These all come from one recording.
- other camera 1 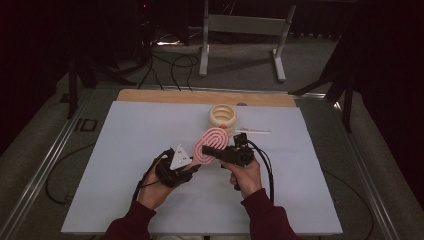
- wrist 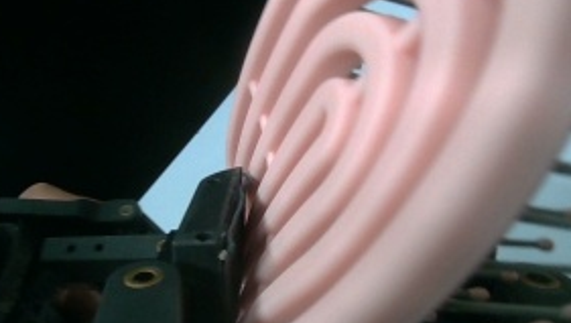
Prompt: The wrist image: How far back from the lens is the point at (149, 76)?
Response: about 113.5 centimetres

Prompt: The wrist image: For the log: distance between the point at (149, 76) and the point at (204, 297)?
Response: about 113.2 centimetres

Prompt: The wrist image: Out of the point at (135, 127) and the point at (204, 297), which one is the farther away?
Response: the point at (135, 127)

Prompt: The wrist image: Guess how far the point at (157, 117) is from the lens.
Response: about 117.4 centimetres

